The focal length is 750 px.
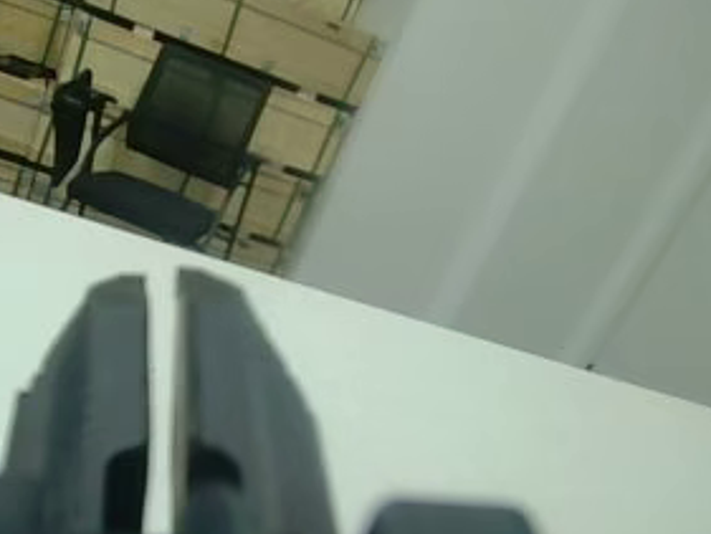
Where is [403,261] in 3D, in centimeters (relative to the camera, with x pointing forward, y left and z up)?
(298.3, -17.2, 1.5)

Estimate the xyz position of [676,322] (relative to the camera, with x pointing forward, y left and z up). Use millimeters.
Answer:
(2889, -1052, -203)

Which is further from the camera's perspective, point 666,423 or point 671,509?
point 666,423

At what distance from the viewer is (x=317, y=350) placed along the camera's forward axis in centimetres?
54.3

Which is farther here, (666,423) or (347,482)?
(666,423)

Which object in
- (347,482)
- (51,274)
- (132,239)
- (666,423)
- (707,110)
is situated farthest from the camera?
(707,110)

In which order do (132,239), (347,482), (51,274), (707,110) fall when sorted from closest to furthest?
(347,482)
(51,274)
(132,239)
(707,110)

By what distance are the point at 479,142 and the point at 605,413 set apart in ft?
7.56

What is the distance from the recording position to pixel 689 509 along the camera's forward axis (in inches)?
21.63

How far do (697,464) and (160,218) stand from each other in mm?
1848

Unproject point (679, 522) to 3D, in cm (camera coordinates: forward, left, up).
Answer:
(51.9, -19.7, -16.1)

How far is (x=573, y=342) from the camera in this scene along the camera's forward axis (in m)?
3.18

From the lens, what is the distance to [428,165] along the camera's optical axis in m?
2.91

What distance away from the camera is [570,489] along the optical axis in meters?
0.49

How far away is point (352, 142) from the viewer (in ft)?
9.30

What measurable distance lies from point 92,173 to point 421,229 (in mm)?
1239

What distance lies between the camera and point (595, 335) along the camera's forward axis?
314.9 cm

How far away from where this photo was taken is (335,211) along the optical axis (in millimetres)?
2884

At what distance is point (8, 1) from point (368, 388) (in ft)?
8.97

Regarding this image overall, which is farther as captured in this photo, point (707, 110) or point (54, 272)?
point (707, 110)

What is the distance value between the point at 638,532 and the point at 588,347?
109.25 inches

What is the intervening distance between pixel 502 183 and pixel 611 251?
0.50 meters

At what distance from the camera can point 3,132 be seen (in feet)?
8.14
